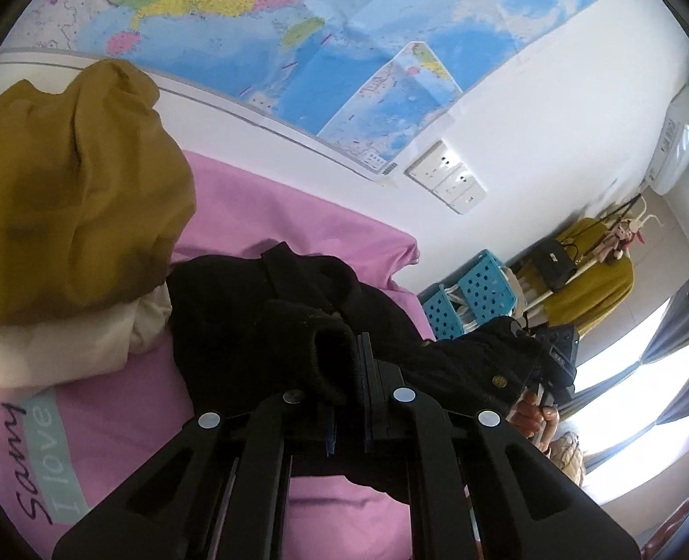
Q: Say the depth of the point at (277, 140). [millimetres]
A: Looks like 285 mm.
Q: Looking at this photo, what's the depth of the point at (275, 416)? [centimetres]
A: Depth: 7.0 cm.
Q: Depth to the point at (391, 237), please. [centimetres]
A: The camera is 55.7 cm from the point at (391, 237).
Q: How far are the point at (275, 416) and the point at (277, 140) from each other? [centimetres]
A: I get 29.9 cm.
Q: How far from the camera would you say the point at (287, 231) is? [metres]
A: Depth: 0.407 m.
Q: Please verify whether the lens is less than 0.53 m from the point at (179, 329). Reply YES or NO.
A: YES
